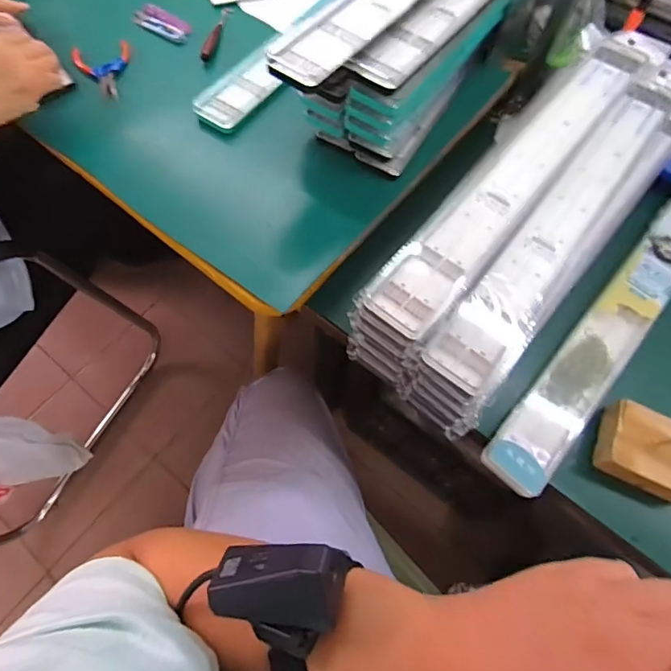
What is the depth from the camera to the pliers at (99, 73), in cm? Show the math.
Edge pixels: (71, 57), (130, 57)
Real span across the line of sight ≈ 8.0 cm
Apparent span = 130 - 71 = 59 px
Focal length ≈ 460 px
Distance = focal length * real span / apparent span = 460 * 8.0 / 59 = 62.4 cm
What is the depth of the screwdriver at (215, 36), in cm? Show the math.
Edge pixels: (226, 7), (205, 65)
Real span across the line of sight ≈ 8.8 cm
Apparent span = sqrt((226 - 205)^2 + (65 - 7)^2) = 62 px
Distance = focal length * real span / apparent span = 460 * 8.8 / 62 = 65.3 cm
